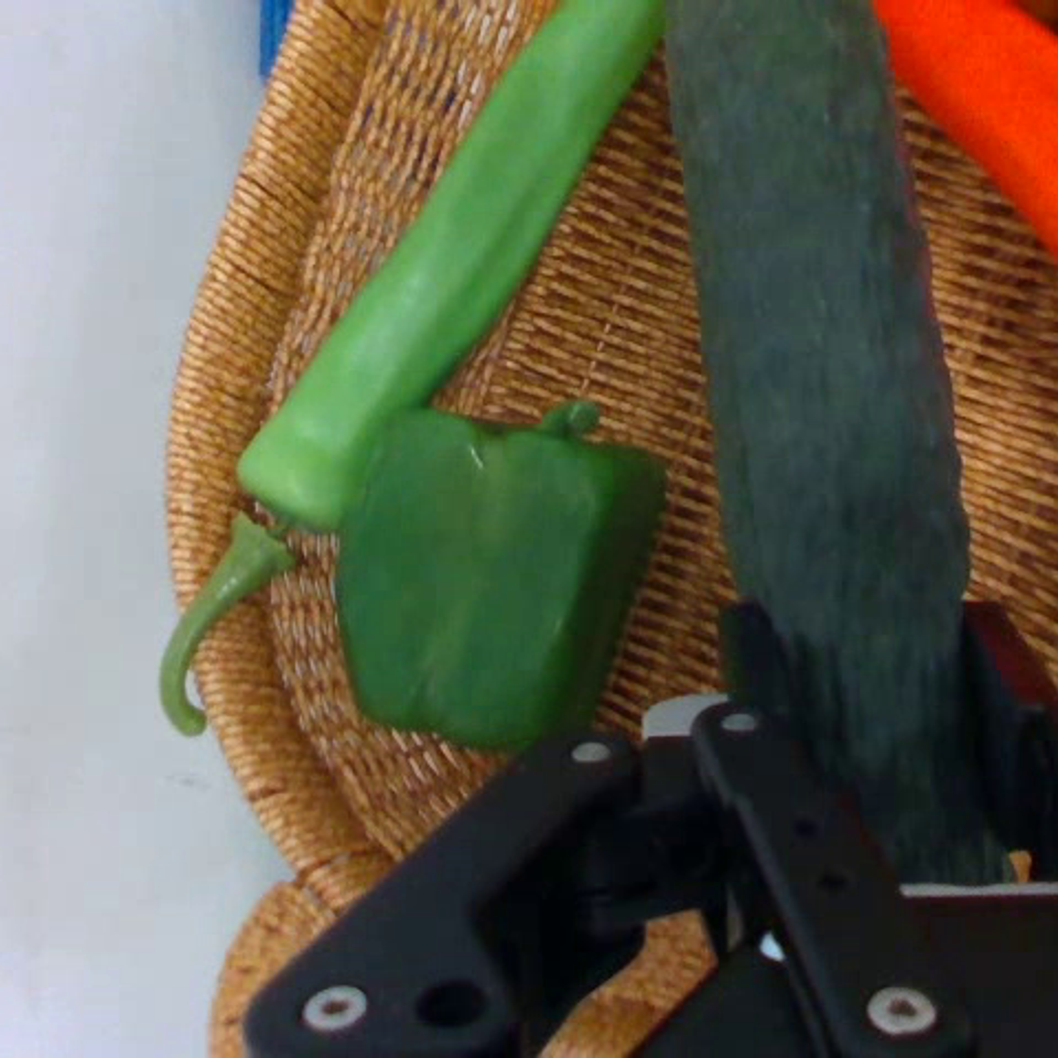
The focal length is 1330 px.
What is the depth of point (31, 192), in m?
0.422
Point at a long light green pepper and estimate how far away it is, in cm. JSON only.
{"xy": [461, 263], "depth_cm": 31.8}
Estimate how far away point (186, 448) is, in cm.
31.7
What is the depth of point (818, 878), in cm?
11.1
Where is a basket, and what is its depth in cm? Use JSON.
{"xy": [342, 155], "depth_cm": 33.0}
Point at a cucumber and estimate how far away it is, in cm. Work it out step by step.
Location: (825, 439)
Endpoints: (718, 457), (954, 425)
Span in the image = sqrt((954 - 718)^2 + (457 - 425)^2) = 238 px
True span: about 3.3 cm
Distance = focal length * true span / span in the image = 1330 * 3.3 / 238 = 18.4 cm
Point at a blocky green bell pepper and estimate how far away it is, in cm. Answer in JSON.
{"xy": [486, 576], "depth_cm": 29.5}
